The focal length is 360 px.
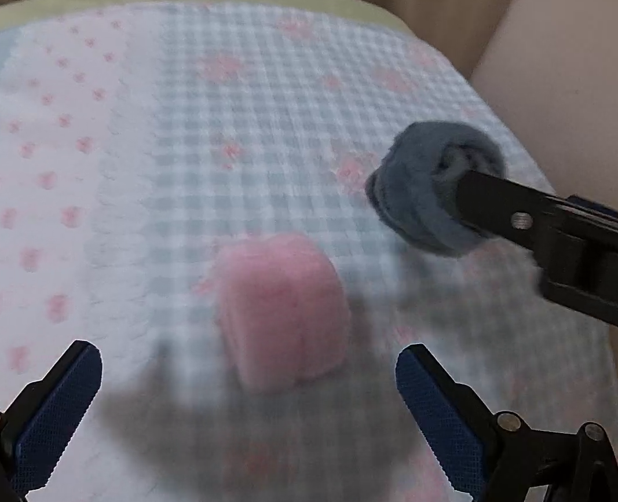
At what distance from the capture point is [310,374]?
154 mm

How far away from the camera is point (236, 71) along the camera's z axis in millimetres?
280

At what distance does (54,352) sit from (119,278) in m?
0.06

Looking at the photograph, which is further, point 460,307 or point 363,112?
point 363,112

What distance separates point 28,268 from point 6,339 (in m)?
0.05

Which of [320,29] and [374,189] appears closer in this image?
[374,189]

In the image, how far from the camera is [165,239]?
195mm

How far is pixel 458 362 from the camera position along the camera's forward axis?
0.20 meters

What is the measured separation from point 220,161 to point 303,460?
0.625ft

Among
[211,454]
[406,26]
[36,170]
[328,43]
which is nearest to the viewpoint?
[211,454]

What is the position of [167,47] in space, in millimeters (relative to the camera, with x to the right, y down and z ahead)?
(-127, -193, 277)

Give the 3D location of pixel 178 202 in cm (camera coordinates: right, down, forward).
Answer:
(-8.0, -3.0, 20.8)

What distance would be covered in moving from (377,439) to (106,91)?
0.32 m

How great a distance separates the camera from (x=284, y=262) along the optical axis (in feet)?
0.48

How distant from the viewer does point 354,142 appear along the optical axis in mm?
269

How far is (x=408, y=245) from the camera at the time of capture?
0.23m

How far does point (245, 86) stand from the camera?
10.71 inches

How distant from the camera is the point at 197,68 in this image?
272mm

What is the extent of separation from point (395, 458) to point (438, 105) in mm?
318

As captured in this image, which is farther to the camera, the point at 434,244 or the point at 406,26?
the point at 406,26

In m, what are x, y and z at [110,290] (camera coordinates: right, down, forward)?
(-0.108, 0.022, 0.173)

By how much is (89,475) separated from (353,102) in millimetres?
329

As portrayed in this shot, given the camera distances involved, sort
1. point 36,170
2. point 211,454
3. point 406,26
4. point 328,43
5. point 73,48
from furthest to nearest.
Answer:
point 406,26
point 328,43
point 73,48
point 36,170
point 211,454
